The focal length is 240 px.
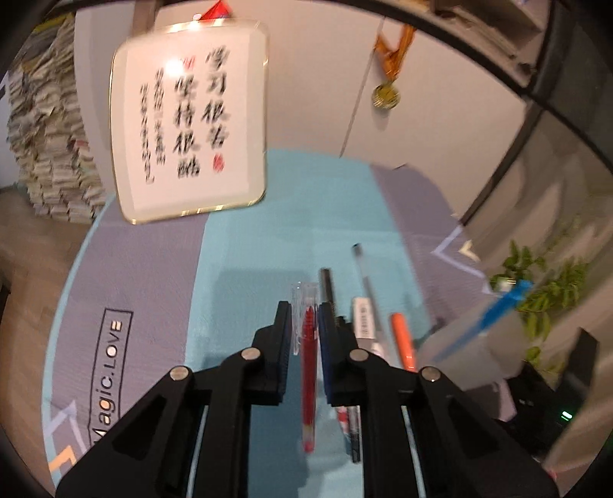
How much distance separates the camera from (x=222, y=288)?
0.216 metres

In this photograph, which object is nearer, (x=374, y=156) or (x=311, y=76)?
(x=311, y=76)

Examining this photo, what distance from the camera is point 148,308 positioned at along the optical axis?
0.183 metres

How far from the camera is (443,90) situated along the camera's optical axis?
0.415 m

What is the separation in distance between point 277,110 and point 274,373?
1.857 feet

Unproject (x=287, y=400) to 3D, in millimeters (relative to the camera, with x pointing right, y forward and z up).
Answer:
(-17, 164, -124)

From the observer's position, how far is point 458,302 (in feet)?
0.841

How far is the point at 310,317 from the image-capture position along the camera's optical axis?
0.385 ft

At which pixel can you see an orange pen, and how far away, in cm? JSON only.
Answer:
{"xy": [404, 336], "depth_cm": 20.8}

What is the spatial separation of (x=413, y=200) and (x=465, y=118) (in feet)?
1.264

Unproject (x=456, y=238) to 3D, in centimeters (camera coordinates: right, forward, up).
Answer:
(24.3, 33.1, 1.9)

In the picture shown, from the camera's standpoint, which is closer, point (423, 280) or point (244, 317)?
point (244, 317)

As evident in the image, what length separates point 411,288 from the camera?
0.257 meters

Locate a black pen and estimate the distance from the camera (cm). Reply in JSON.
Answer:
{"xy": [326, 286], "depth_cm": 23.2}

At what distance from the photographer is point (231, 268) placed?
0.231 m

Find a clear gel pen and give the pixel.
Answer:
(361, 269)

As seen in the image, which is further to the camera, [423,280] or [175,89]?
[423,280]

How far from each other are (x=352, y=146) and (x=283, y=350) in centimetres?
59.3

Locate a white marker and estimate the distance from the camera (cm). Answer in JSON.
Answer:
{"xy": [364, 317], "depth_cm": 20.8}

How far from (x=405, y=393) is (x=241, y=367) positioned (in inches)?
2.19

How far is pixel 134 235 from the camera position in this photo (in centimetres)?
22.6

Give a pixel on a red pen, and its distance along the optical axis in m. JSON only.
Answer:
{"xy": [308, 367], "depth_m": 0.113}
